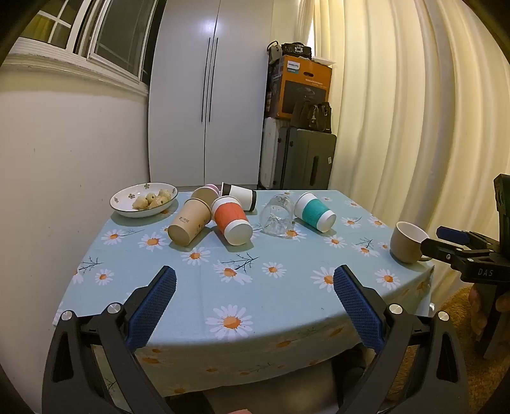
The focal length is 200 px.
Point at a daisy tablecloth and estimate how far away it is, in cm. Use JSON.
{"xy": [255, 280], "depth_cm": 30.9}
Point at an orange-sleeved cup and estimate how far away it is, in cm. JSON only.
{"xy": [231, 220], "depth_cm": 37.0}
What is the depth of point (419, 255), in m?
0.324
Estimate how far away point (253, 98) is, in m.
1.505
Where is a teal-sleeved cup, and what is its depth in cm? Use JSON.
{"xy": [314, 211], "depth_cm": 45.4}
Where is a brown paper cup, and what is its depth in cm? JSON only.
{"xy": [188, 224], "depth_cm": 35.6}
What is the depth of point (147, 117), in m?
1.383
